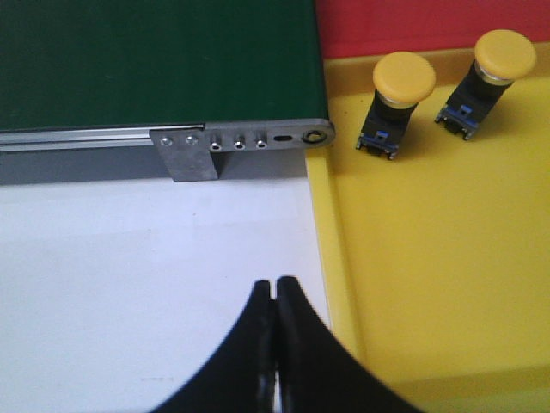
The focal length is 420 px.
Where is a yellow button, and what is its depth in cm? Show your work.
Location: (504, 53)
Opposite edges: (477, 40), (532, 67)
Size in the image = √((532 − 477)² + (67 − 40)²) = 61 px
True size ≈ 3.7 cm
Depth = focal length × true size ÷ size in the image = 420 × 3.7 ÷ 61 = 25.5 cm
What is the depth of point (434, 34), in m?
0.371
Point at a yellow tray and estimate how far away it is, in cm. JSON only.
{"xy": [434, 234], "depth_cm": 30.1}
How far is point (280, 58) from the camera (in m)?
0.278
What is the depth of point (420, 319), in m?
0.279
